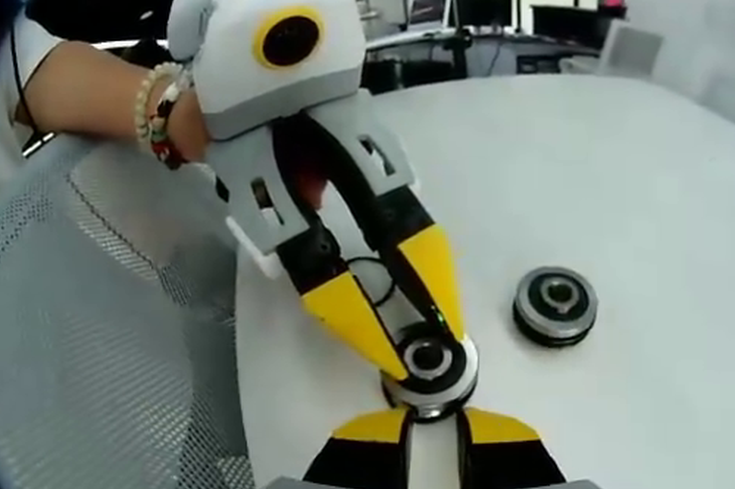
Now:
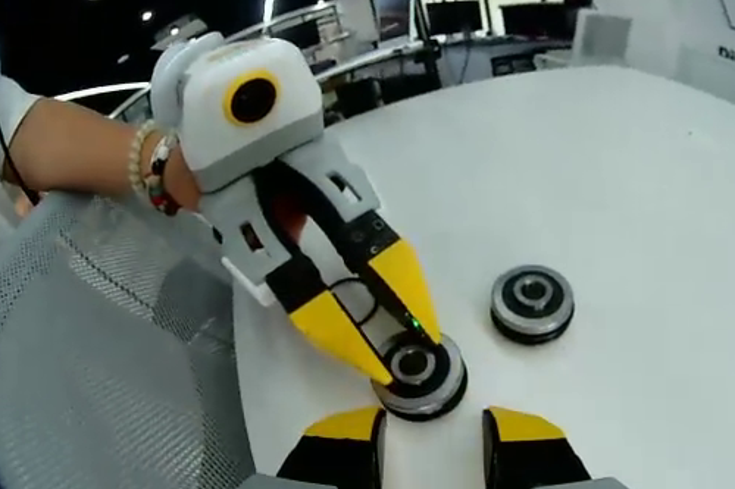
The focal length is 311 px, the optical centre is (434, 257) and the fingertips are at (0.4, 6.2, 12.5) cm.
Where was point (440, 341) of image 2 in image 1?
[463, 336]
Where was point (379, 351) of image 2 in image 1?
[395, 341]
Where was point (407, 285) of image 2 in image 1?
[437, 276]
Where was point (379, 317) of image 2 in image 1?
[395, 303]
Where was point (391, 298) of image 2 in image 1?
[418, 288]
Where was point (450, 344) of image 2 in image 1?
[468, 339]
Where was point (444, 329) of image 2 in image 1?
[466, 325]
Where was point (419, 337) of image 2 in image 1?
[441, 331]
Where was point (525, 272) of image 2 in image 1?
[552, 273]
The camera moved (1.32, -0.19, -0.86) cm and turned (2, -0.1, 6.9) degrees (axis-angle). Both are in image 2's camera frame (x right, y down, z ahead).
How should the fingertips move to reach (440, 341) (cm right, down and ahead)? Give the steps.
In image 1: (463, 336)
Lens distortion: small
Corrected for the turn = (463, 336) rotated by (-2, 0.1, -6.9) degrees = (474, 344)
Disparity in x = 474 - 440 = 34 px
Pixels from centre = 474 - 434 = 40 px
Depth = (focal length * move right - pixels from centre * move ahead) / disparity = (311 * 1.32 - 40 * (-0.86)) / 34 = (410.52 - (-34.4)) / 34 = 444.92 / 34 = 13.1 cm
Right of the camera = (x - centre x) * depth / focal length = (440 - 434) * 13.1 / 311 = 0.3 cm
Down from the camera = (y - centre y) * depth / focal length = (341 - 257) * 13.1 / 311 = 3.5 cm
Offset = (right, down, depth) - fingertips = (0.3, 3.5, 13.1) - (0.4, 6.2, 12.5) = (-0.1, -2.7, 0.6) cm
Between the fingers? no
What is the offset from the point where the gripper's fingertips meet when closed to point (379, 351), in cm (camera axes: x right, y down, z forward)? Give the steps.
In image 1: (395, 341)
Lens distortion: small
Corrected for the turn = (395, 341) rotated by (-2, 0.1, -6.9) degrees = (406, 357)
Disparity in x = 406 - 379 = 27 px
Pixels from centre = 406 - 434 = -28 px
Depth = (focal length * move right - pixels from centre * move ahead) / disparity = (311 * 1.32 - (-28) * (-0.86)) / 27 = (410.52 - 24.08) / 27 = 386.44 / 27 = 14.3 cm
Right of the camera: about -2.6 cm
Down from the camera: about 4.5 cm
Offset = (right, down, depth) - fingertips = (-2.6, 4.5, 14.3) - (0.4, 6.2, 12.5) = (-3.0, -1.7, 1.8) cm
Between the fingers? no
